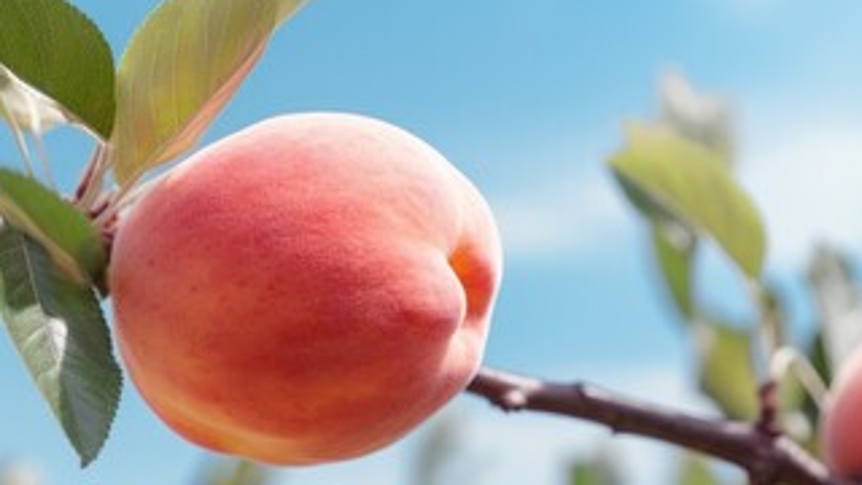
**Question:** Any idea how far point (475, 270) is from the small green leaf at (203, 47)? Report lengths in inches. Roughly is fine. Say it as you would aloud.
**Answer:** three inches

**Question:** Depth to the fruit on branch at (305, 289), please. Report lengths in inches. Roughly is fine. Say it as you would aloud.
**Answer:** eighteen inches

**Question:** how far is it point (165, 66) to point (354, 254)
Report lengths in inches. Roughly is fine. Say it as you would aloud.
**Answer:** two inches

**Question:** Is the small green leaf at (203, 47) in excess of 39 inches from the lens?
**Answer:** no

